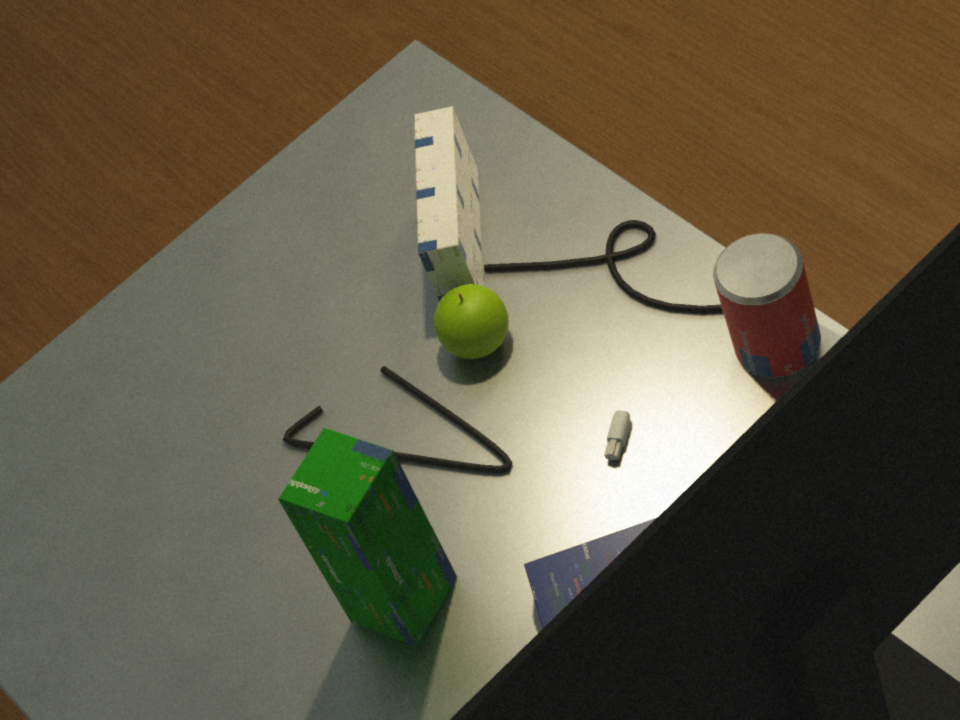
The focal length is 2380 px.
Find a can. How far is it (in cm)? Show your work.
Pixel: (767, 304)
Edges: (749, 235), (784, 375)
Size in the image = √((784 - 749)² + (375 - 235)²) = 144 px
Physical size ≈ 12.6 cm
Distance = focal length × physical size / size in the image = 2380 × 12.6 / 144 = 208.2 cm
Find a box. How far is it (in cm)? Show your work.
Pixel: (369, 535)
Edges: (318, 567), (421, 506)
Size in the image = √((421 - 318)² + (567 - 506)²) = 120 px
Physical size ≈ 9.7 cm
Distance = focal length × physical size / size in the image = 2380 × 9.7 / 120 = 192.4 cm
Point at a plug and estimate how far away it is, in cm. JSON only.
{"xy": [617, 434], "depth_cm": 199.6}
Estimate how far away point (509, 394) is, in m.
2.068
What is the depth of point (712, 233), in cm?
295.2
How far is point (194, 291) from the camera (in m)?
2.237
